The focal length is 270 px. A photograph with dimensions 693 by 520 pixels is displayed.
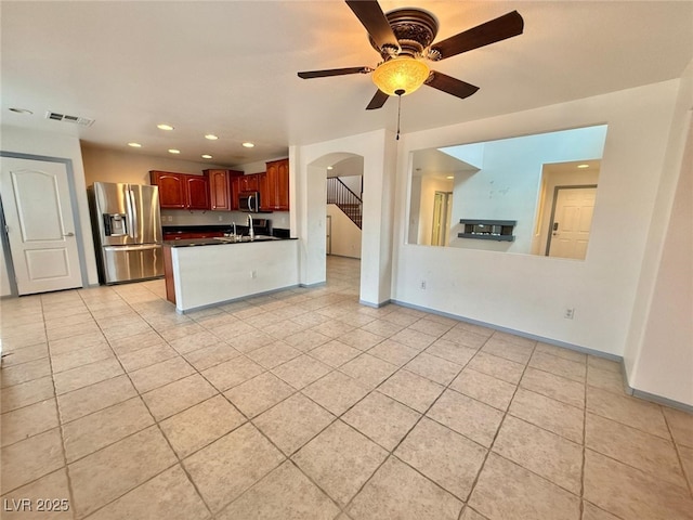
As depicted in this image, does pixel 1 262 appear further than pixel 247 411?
Yes

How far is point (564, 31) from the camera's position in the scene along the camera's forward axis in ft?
5.18

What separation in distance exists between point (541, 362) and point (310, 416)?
86.8 inches

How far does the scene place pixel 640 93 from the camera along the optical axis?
7.41 ft

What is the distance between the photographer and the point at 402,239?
3.93m

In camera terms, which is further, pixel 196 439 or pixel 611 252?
pixel 611 252

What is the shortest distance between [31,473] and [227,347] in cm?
142

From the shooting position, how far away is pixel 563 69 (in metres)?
2.00

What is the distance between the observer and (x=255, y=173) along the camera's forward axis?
19.4 ft

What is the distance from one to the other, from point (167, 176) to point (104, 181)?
1.05 m

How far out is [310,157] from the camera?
4480mm

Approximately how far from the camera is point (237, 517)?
1203mm

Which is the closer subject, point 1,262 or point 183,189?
point 1,262

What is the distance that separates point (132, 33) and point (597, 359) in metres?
4.54

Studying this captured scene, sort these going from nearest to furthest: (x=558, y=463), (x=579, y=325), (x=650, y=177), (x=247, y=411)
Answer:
(x=558, y=463), (x=247, y=411), (x=650, y=177), (x=579, y=325)

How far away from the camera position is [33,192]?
3994mm

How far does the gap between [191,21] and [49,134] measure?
428cm

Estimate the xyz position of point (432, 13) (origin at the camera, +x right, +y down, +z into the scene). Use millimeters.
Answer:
(463, -1326, 1453)

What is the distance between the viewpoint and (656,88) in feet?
7.20

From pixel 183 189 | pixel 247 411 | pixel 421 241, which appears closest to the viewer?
pixel 247 411

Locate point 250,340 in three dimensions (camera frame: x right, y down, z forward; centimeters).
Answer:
(-102, 86, 288)

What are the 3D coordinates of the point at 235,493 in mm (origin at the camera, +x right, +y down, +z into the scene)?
(-537, 1129, 1307)

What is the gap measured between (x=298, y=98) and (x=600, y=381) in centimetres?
365
